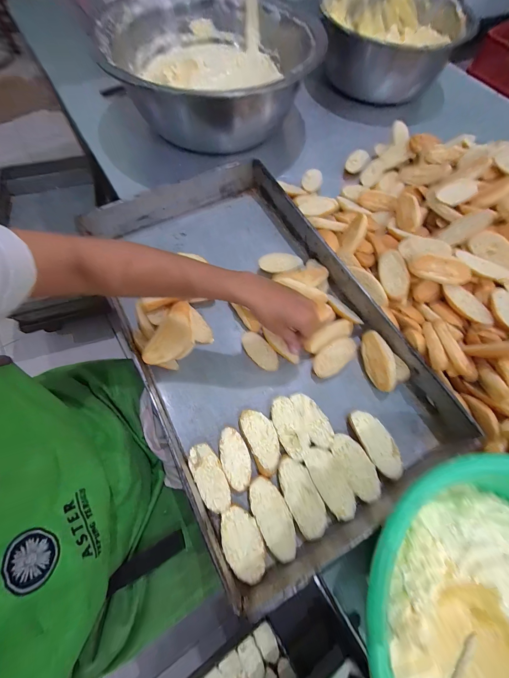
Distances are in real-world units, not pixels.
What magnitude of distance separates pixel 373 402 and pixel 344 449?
0.300 ft

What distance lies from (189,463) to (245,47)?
94.4cm

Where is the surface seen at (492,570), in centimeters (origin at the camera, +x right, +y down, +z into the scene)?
(24.7, 24.0, 27.7)

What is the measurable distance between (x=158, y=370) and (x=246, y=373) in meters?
0.142

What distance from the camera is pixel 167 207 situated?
532 millimetres

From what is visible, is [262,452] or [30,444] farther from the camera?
[262,452]

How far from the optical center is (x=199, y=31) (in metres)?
0.686

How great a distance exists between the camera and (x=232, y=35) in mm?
713

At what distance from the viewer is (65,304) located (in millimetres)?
956

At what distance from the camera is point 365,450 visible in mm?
375

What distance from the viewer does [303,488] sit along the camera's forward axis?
1.162 ft

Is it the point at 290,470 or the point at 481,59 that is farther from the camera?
the point at 481,59

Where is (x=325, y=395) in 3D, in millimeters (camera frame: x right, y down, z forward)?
(111, 89, 419)

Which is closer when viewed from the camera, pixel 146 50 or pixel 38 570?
pixel 38 570

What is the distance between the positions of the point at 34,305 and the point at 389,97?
1.280 m

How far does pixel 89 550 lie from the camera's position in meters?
0.216

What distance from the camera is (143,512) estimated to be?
354mm

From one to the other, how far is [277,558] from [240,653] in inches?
20.62

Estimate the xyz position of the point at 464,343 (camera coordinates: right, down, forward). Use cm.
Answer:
(32.9, 0.7, 41.9)

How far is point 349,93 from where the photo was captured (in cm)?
76.9

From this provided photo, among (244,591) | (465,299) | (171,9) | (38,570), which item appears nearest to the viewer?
(38,570)

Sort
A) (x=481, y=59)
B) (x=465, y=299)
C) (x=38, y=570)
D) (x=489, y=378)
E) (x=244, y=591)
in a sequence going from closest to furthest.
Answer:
(x=38, y=570), (x=244, y=591), (x=489, y=378), (x=465, y=299), (x=481, y=59)

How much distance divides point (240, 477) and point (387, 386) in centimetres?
25.6
